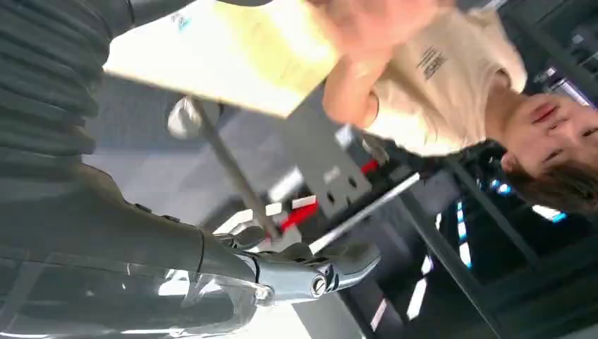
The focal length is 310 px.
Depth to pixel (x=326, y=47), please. 25.6 in.
